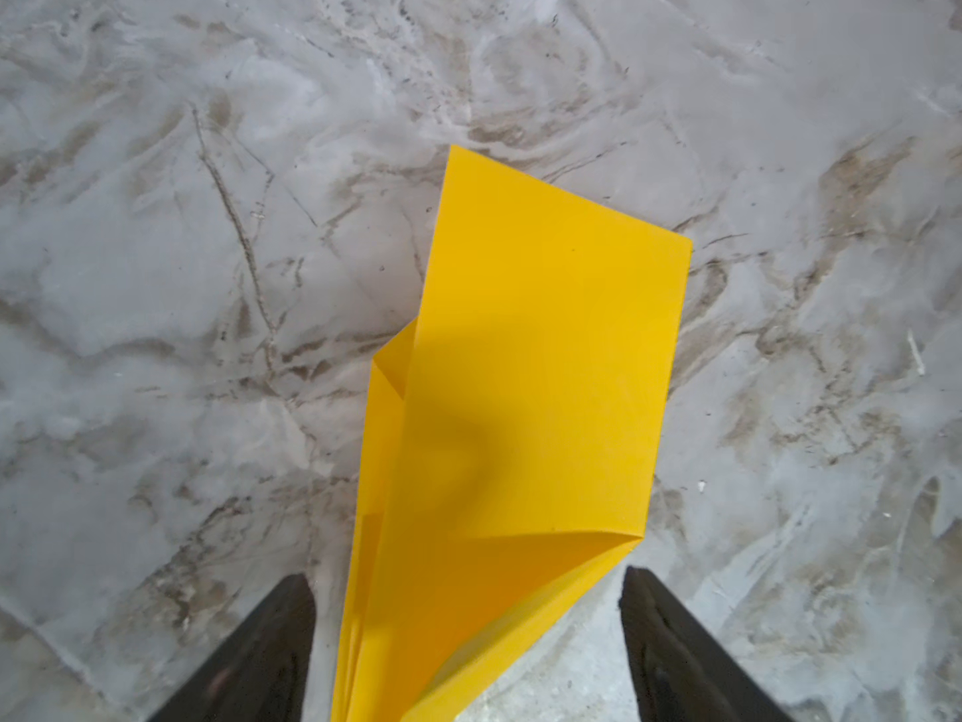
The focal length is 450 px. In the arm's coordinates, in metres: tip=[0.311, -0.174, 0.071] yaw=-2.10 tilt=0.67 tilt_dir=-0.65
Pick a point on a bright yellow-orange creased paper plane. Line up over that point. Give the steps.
Bright yellow-orange creased paper plane: at (519, 387)
Spot straight below the gripper: (447, 542)
Gap right in the picture: about 0.017 m
Gap up in the picture: about 0.046 m
Picture right, in the arm's axes = (cos(yaw), sin(yaw)) = (cos(-2.10), sin(-2.10)) = (-0.505, -0.863)
Picture up, in the arm's axes = (-sin(yaw), cos(yaw)) = (0.863, -0.505)
Move = gap right * picture right + gap up * picture up = 0.017 * (-0.505, -0.863) + 0.046 * (0.863, -0.505) = (0.031, -0.038) m
Goal = tip + move = (0.311, -0.174) + (0.031, -0.038) = (0.342, -0.212) m
Length of the move = sqrt(0.031^2 + (-0.038)^2) = 0.049 m
Lined up already (within 0.02 m)? 0.049 >= 0.02, so no
